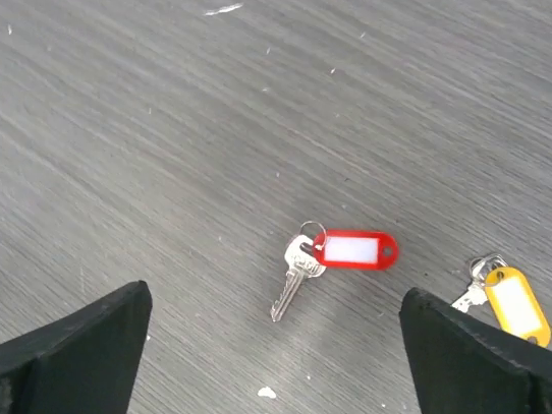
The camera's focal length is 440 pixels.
From the camera's view, would pushing the yellow tag at (522, 319) on its left side make it slide toward the silver key at (307, 269)?

no

Plotting raw top-origin pixel (x, y) centers on a standard y-up chart, which point sits nearer the chart's bottom, the red tag at (348, 248) or the yellow tag at (522, 319)?

the red tag

If this picture were rotated 90 degrees clockwise, which of the red tag at (348, 248) or the yellow tag at (522, 319) would be further left?

the yellow tag

If a vertical crop line were drawn between the yellow tag at (522, 319) and the red tag at (348, 248), which side, right or left, should you keep to retain the red tag at (348, 248)?

left

